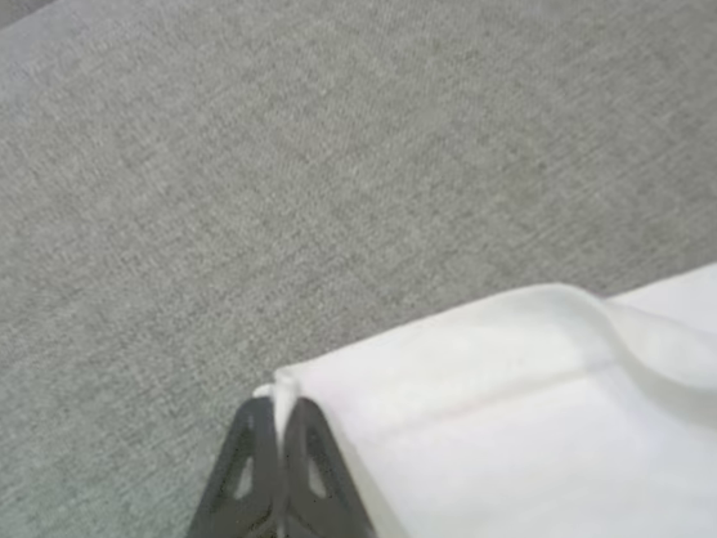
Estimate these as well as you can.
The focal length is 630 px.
Between the spot at pixel (x=133, y=300) and the spot at pixel (x=563, y=85), the one that comes first in depth is the spot at pixel (x=133, y=300).
The range from the camera to the spot at pixel (x=216, y=348) is 106 mm.
Comparing how far the spot at pixel (x=81, y=507) and the spot at pixel (x=260, y=137) are from the camera, the nearer is the spot at pixel (x=81, y=507).
In camera coordinates, the spot at pixel (x=31, y=343) has a depth of 104 mm.
Taking depth into account, the spot at pixel (x=5, y=232) and the spot at pixel (x=133, y=300) are 30 mm apart.
The depth of the spot at pixel (x=5, y=232) is 114 mm.
